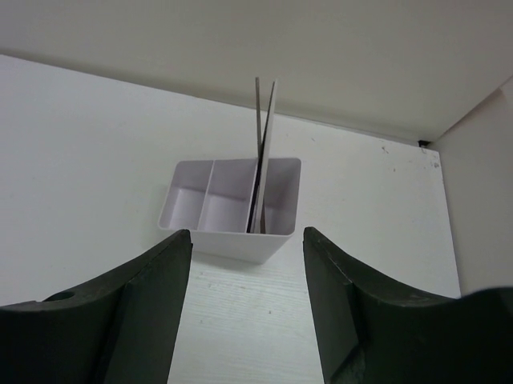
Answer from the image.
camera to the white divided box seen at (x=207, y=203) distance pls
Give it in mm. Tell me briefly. The z-distance from the camera to the white divided box seen at (x=207, y=203) is 448 millimetres.
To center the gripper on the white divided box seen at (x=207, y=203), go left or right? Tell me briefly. In this image, the white divided box seen at (x=207, y=203) sits on the gripper's left.
